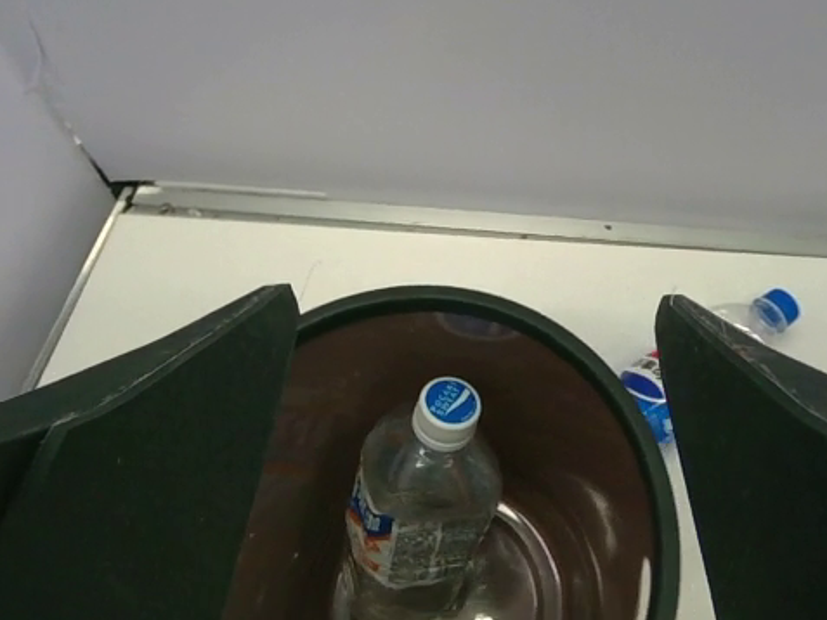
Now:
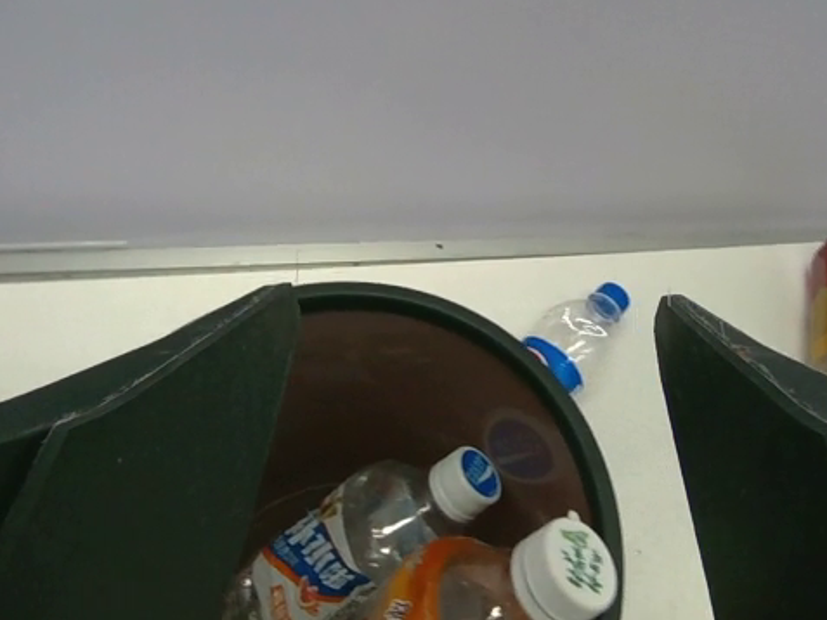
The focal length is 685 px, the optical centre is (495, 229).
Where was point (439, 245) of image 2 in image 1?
[608, 226]
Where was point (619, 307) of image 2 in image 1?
[786, 317]
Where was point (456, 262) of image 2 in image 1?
[624, 246]
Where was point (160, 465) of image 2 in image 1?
on the gripper
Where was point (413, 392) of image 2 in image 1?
[526, 386]
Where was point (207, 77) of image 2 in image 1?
[394, 54]
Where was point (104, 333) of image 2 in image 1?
[299, 274]
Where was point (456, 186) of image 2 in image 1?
[629, 170]
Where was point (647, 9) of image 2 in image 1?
out of view
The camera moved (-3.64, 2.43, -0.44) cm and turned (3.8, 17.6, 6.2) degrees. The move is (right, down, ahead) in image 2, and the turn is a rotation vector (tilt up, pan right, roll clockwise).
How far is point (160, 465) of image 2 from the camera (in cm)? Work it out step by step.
Same point in image 1: it moves with the camera, so can't triangulate
Depth by eye ≈ 9.2 cm
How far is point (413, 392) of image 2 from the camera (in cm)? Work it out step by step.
Same point in image 1: (526, 386)
Lens distortion: small
Without the rotation = (526, 386) rotated by (-3.8, -17.6, -6.2) degrees = (331, 448)
Parallax in x = 331 − 413 = -82 px
Pixels from centre = 331 − 495 = -164 px
Depth = (focal length × move right − pixels from centre × move ahead) ÷ parallax = (685 × (-3.64) − (-164) × (-0.44)) ÷ (-82) = (-2493.4 − 72.16) ÷ (-82) = -2565.56 ÷ (-82) = 31.3 cm
